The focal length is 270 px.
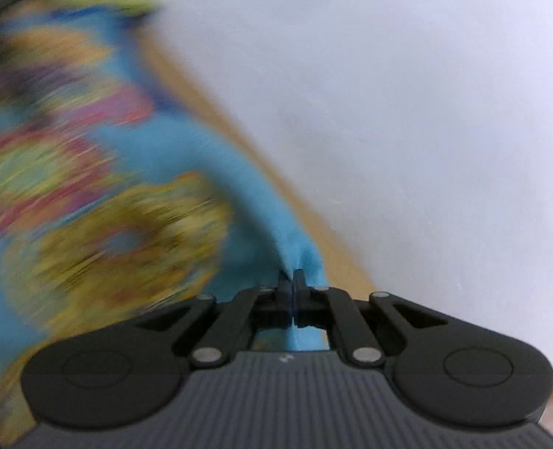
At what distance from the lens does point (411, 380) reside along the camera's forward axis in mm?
46

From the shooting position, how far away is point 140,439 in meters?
0.032

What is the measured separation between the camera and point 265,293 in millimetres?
107

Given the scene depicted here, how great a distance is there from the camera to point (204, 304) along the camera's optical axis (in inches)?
3.54

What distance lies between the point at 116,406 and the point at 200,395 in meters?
0.019

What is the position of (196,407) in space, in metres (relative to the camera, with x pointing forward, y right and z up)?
(0.043, -0.016, -0.035)

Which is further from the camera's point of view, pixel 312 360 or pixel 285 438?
pixel 312 360

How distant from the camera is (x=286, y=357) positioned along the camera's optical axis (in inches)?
2.34

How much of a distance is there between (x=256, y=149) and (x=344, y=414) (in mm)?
513

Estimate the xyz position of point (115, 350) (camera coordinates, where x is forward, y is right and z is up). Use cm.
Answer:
(5.6, -4.2, -3.2)

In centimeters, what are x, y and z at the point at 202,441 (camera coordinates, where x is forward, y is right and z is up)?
(3.5, -1.3, -3.7)

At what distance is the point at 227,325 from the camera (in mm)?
75

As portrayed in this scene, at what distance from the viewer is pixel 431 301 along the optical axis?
1.359 ft

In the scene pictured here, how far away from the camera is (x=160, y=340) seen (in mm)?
63

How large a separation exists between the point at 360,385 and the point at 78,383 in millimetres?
64

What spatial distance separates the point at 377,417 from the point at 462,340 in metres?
0.035

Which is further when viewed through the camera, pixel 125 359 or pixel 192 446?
pixel 125 359

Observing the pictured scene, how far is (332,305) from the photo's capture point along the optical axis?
92 mm

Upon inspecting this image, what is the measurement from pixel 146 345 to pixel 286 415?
0.133ft

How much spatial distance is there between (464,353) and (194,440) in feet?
0.209

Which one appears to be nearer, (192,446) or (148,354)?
(192,446)
